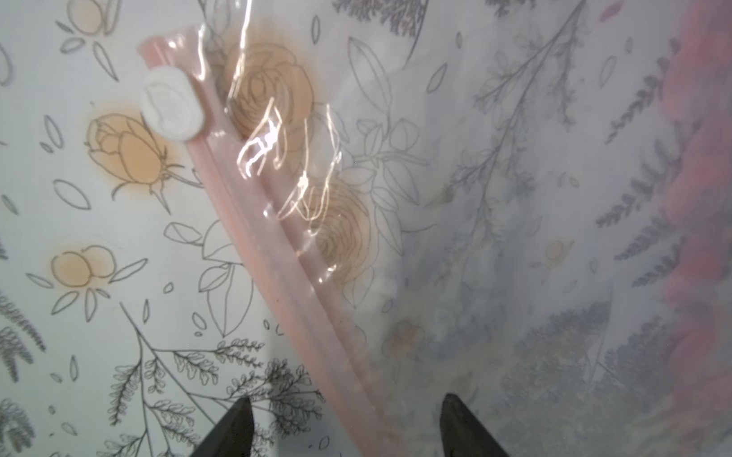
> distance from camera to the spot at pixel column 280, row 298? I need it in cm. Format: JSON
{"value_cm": 10.2}
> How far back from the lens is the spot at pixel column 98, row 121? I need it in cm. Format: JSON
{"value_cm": 7.6}
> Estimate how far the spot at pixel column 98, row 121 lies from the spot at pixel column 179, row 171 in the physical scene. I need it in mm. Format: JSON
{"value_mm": 22}
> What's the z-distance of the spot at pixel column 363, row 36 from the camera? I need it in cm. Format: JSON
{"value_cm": 8.8}
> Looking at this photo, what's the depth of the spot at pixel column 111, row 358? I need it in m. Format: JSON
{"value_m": 0.092}
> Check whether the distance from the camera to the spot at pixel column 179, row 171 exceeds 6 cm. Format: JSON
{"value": true}
